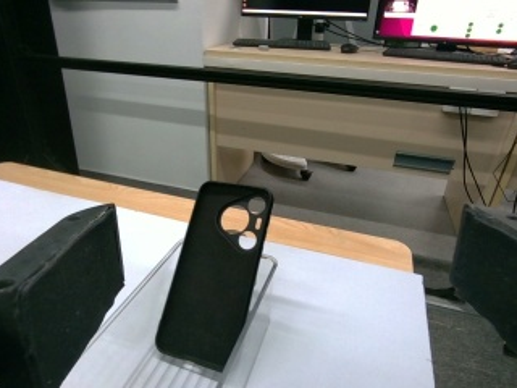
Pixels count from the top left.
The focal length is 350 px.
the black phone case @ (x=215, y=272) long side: 0.164 m
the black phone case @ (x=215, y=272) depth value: 0.325 m
